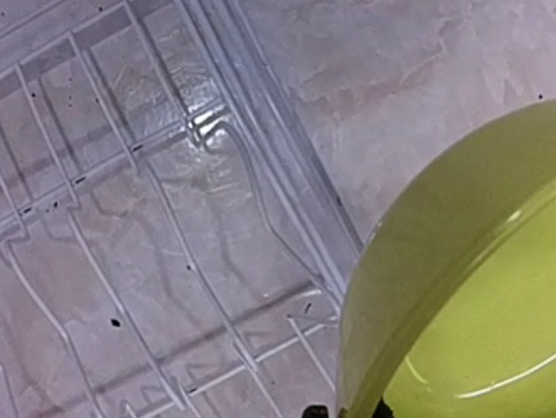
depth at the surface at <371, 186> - 28.5 cm
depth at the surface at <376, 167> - 28.4 cm
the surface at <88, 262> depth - 28.5 cm
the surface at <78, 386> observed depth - 28.8 cm
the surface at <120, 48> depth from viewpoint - 27.9 cm
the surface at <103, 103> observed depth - 28.0 cm
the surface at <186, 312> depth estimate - 28.7 cm
